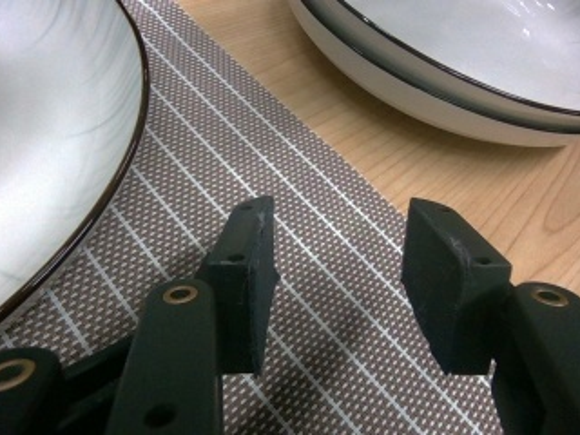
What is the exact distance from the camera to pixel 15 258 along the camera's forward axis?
97 millimetres

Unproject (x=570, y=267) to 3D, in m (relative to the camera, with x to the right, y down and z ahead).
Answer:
(0.105, 0.019, 0.142)

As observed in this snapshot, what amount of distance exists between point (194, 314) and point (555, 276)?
0.135 metres

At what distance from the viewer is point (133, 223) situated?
11.9cm

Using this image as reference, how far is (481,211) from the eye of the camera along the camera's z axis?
149 mm

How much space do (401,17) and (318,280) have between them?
0.142 metres

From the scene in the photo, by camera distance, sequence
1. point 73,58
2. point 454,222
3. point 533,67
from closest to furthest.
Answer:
point 454,222, point 73,58, point 533,67

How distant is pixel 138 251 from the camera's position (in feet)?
0.378

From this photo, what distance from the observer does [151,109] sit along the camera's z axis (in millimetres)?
145

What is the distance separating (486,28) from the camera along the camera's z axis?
0.202m

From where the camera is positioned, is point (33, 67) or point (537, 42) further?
point (537, 42)

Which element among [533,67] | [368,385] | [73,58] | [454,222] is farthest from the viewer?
[533,67]

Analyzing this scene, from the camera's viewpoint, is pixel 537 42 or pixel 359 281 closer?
pixel 359 281

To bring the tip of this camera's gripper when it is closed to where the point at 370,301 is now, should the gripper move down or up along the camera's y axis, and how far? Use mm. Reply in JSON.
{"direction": "down", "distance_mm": 18}

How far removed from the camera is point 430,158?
15.9 cm

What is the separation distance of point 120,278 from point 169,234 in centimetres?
1.8

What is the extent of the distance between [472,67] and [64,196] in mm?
173

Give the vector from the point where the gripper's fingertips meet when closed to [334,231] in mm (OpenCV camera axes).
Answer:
(1, -3, 18)

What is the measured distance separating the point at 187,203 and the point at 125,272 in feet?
0.093

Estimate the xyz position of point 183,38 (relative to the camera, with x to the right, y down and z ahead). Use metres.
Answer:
(-0.045, -0.076, 0.169)

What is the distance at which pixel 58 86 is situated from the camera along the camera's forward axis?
129 mm

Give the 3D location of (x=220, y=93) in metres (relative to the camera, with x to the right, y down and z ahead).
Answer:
(-0.027, -0.049, 0.156)

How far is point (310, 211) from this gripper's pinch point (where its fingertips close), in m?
0.024

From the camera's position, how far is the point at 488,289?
0.232ft

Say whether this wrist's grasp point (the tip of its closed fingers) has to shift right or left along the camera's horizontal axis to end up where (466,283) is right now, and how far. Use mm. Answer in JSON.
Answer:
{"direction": "right", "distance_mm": 18}

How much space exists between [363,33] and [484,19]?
12.3 centimetres

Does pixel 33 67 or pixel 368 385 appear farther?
pixel 33 67
